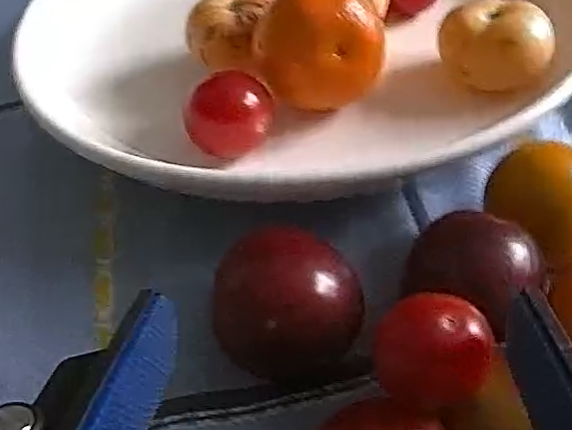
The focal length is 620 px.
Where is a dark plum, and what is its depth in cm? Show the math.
Pixel: (286, 303)
Edge pixels: (216, 270), (356, 340)
Span in pixels = √((356 − 216)² + (340 − 270)²) = 157 px
Real span ≈ 4.0 cm
Distance = focal length × real span / span in pixels = 620 × 4.0 / 157 = 15.8 cm
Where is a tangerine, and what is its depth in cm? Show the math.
Pixel: (320, 45)
Edge pixels: (262, 74), (377, 12)
Span in pixels = √((377 − 262)² + (74 − 12)²) = 131 px
Real span ≈ 4.5 cm
Distance = focal length × real span / span in pixels = 620 × 4.5 / 131 = 21.3 cm
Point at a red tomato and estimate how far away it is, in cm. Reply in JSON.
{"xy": [432, 349], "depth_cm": 12.3}
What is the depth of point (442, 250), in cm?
15.2
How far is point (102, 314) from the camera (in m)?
0.178
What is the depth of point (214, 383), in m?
0.161
